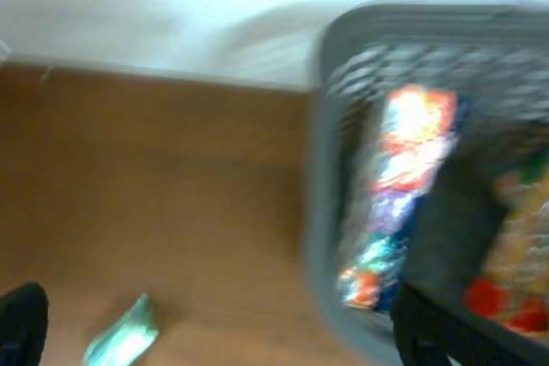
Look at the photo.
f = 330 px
the teal wipes packet @ <115, 349> from gripper fingertips ... 42 cm
